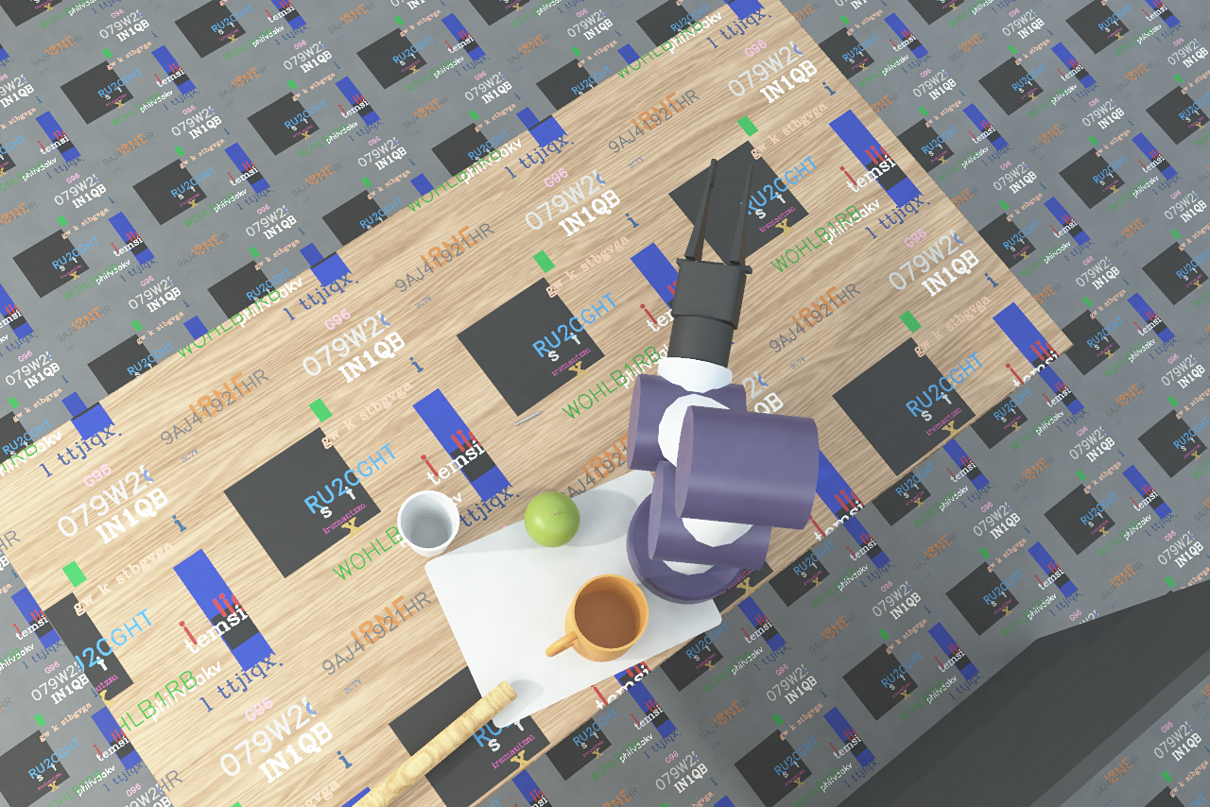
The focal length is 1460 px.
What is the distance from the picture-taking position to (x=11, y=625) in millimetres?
2359

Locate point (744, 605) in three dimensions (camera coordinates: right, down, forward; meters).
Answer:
(0.239, 0.345, 2.491)

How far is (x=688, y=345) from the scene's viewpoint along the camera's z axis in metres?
1.623

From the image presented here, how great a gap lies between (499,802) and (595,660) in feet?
2.548

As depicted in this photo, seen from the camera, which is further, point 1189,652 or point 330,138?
point 330,138

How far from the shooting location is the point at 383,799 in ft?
5.257

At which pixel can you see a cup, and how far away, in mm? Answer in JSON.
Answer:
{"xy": [428, 522], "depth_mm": 1718}

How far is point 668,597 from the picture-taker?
1700 mm

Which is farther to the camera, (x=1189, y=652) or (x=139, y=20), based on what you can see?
(x=139, y=20)

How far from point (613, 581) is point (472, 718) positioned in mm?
221

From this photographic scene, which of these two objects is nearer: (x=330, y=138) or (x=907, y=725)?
(x=907, y=725)

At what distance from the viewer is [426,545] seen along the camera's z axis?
170.9cm

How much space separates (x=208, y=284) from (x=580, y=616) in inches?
46.35

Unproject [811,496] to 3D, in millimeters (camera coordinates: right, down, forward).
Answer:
(191, 86, 1348)

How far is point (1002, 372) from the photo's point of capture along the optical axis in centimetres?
185.2

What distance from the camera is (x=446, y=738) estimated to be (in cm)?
162.7

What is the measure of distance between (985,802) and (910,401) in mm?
490

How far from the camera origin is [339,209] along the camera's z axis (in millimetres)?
2624
